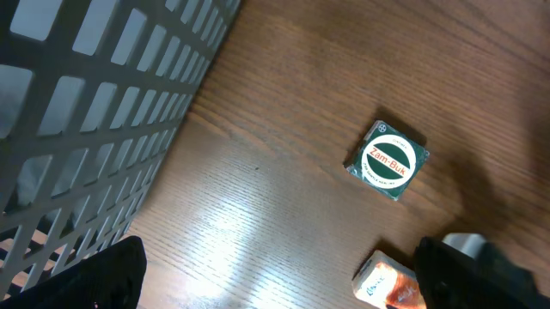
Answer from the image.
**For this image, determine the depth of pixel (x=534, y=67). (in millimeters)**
I'd say 291 millimeters.

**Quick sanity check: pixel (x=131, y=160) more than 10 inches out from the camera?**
No.

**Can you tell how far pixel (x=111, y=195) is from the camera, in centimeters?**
The camera is 21.4 centimeters from pixel (x=111, y=195).

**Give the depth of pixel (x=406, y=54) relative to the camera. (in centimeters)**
About 29.9 centimeters.

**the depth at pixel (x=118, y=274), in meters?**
I'd estimate 0.083 meters.

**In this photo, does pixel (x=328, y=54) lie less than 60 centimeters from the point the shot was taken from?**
Yes.

